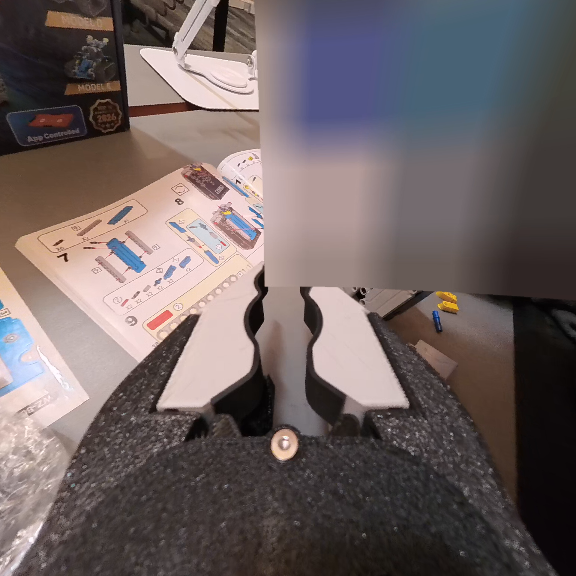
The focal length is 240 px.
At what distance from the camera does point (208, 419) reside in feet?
0.206

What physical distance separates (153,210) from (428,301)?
0.957 feet

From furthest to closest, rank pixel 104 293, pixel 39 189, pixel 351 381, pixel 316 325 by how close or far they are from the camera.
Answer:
pixel 39 189
pixel 104 293
pixel 316 325
pixel 351 381

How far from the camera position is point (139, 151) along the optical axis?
249mm

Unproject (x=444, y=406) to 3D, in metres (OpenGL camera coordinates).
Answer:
(0.041, -0.031, -0.063)

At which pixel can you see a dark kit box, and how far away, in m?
(62, 78), 0.188 m

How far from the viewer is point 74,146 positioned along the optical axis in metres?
0.222

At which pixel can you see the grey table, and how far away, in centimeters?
(174, 140), 27.8 centimeters

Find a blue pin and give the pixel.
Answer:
(437, 321)

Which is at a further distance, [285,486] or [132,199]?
[132,199]

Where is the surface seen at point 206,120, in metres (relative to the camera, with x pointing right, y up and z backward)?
(-0.109, 0.225, -0.325)

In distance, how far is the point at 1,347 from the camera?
129 mm

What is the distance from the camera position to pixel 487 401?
0.221 metres

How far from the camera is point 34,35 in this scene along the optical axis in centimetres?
16.2

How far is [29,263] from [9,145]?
116 millimetres

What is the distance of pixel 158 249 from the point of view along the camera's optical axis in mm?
189

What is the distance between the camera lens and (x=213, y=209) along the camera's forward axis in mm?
218

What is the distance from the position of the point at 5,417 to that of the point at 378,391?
150 mm

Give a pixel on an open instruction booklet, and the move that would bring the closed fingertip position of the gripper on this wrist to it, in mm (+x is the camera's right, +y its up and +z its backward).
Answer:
[134, 249], offset (-116, 15, -30)

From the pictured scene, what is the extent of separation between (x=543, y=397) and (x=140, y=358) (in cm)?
34.0

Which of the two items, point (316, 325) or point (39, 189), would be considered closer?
point (316, 325)
